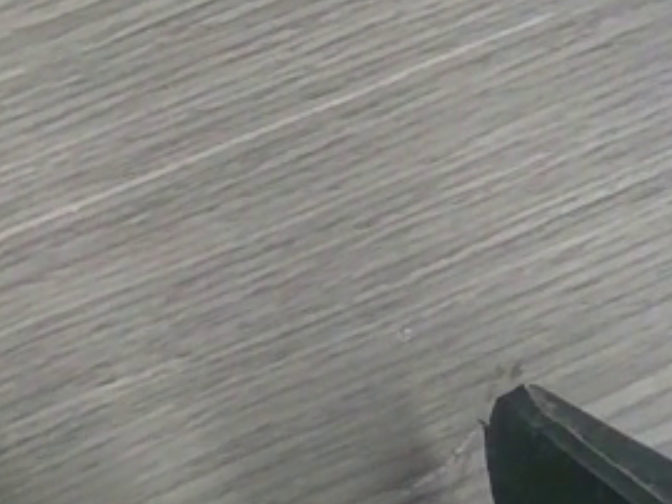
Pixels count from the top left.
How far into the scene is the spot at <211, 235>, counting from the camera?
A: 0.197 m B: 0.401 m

A

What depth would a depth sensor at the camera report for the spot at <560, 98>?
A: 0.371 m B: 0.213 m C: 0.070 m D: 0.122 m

B

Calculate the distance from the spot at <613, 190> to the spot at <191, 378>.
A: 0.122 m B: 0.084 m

B

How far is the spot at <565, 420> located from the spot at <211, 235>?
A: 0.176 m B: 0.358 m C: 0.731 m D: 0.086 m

D

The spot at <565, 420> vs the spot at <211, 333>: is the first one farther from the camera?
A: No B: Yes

A

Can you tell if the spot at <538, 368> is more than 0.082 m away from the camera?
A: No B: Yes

B

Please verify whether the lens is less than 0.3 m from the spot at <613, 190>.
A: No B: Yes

B

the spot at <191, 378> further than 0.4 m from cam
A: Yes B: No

B

